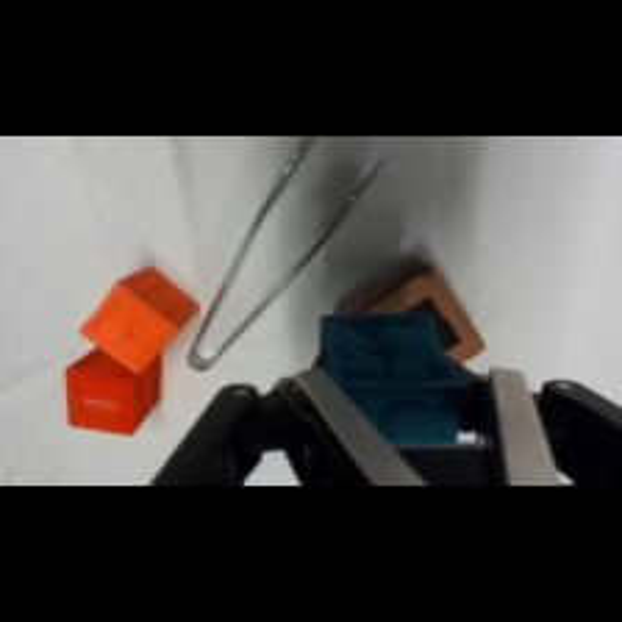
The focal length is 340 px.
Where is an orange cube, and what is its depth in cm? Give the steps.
Position in the image: (143, 312)
Opposite edges: (110, 353), (169, 283)
Apparent size = √((169 − 110)² + (353 − 283)²) = 92 px
Physical size ≈ 7.1 cm
Distance from the camera = focal length × physical size / apparent size = 340 × 7.1 / 92 = 26.2 cm
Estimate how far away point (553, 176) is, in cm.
25.6
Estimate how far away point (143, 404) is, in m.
0.29
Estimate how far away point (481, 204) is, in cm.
26.3
